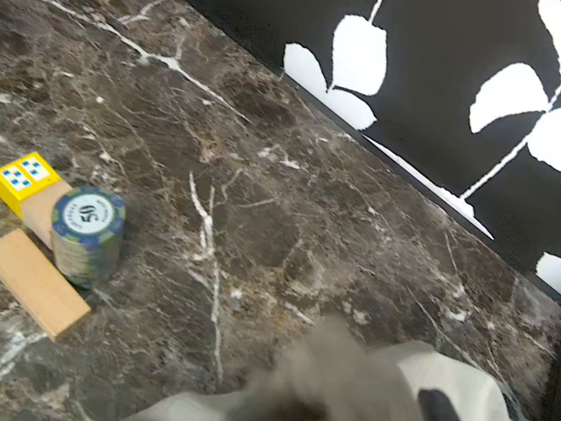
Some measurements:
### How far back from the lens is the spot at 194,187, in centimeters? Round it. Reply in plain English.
Roughly 41 cm from the viewpoint.

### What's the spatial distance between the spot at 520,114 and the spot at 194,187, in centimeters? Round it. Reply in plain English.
Roughly 33 cm in a straight line.

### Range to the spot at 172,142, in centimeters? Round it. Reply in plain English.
The spot at 172,142 sits about 43 cm away.

